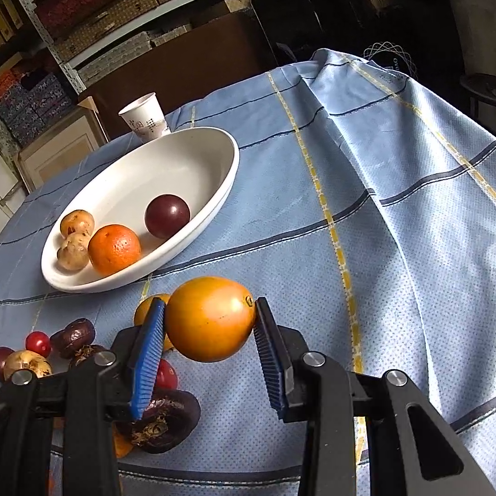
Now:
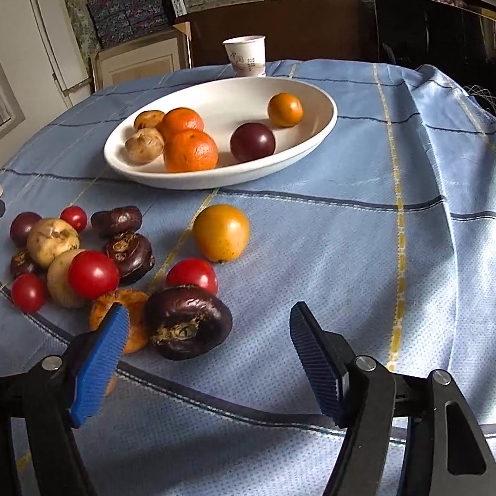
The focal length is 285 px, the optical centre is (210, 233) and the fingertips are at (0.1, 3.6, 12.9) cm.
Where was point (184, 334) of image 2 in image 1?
[158, 431]
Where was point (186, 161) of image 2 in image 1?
[111, 262]
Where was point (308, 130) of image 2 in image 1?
[217, 178]
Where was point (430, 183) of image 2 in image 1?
[353, 180]
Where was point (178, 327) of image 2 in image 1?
[149, 428]
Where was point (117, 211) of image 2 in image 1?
[68, 329]
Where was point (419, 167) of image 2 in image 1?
[337, 167]
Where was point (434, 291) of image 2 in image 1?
[387, 300]
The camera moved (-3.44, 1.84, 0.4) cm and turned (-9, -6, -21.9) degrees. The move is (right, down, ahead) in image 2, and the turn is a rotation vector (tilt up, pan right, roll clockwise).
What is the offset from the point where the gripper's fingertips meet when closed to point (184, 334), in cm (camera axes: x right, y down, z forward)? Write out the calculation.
Same point in image 1: (158, 431)
Lens distortion: too large to triangulate
Depth ≈ 13.5 cm
Right of the camera ≈ -1.3 cm
Down from the camera ≈ 5.0 cm
Offset = (right, down, depth) − fingertips = (-1.3, 5.0, 13.5) − (0.1, 3.6, 12.9) = (-1.4, 1.4, 0.6) cm
Would the fingertips close on that exact spot? maybe
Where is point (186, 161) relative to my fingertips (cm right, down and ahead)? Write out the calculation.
Same point in image 1: (111, 262)
Lens distortion: too large to triangulate
Depth ≈ 22.4 cm
Right of the camera = (x − centre x) × depth / focal length = (186 − 210) × 22.4 / 285 = -1.9 cm
Down from the camera = (y − centre y) × depth / focal length = (161 − 233) × 22.4 / 285 = -5.7 cm
Offset = (right, down, depth) − fingertips = (-1.9, -5.7, 22.4) − (0.1, 3.6, 12.9) = (-2.0, -9.3, 9.5) cm
Would the fingertips close on that exact spot? no
